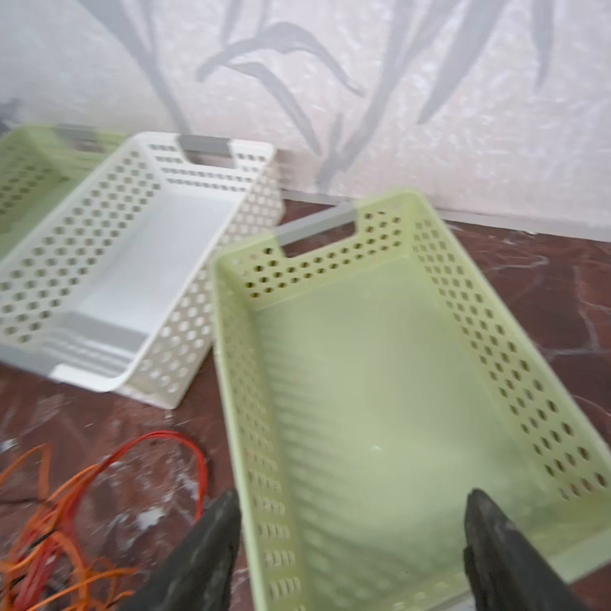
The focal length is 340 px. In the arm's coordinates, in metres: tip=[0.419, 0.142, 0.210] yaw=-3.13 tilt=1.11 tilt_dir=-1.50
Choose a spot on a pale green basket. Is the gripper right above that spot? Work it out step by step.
Pale green basket: pixel (396, 397)
Spot straight below the gripper: (377, 550)
Error right in the picture ≈ 0.023 m
Error up in the picture ≈ 0.107 m
Picture right, in the arm's axes = (cos(yaw), sin(yaw)) = (cos(-3.13), sin(-3.13)) = (-1.000, -0.012)
Picture up, in the arm's axes = (-sin(yaw), cos(yaw)) = (0.012, -1.000)
Move = error right × picture right + error up × picture up = 0.023 × (-1.000, -0.012) + 0.107 × (0.012, -1.000) = (-0.022, -0.107) m
New position = tip + move = (0.419, 0.142) + (-0.022, -0.107) = (0.397, 0.035) m
Length of the move = √((-0.022)² + (-0.107)²) = 0.109 m
Lined up (within 0.02 m)? 0.109 ≥ 0.02, so no
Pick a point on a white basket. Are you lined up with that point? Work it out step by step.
White basket: pixel (91, 308)
Spot straight below the gripper: (377, 550)
Error right in the picture ≈ -0.319 m
Error up in the picture ≈ 0.225 m
Picture right, in the arm's axes = (cos(yaw), sin(yaw)) = (cos(-3.13), sin(-3.13)) = (-1.000, -0.012)
Picture up, in the arm's axes = (-sin(yaw), cos(yaw)) = (0.012, -1.000)
Move = error right × picture right + error up × picture up = -0.319 × (-1.000, -0.012) + 0.225 × (0.012, -1.000) = (0.322, -0.221) m
New position = tip + move = (0.419, 0.142) + (0.322, -0.221) = (0.741, -0.079) m
Length of the move = √(0.322² + (-0.221)²) = 0.391 m
Lined up (within 0.02 m)? 0.391 ≥ 0.02, so no
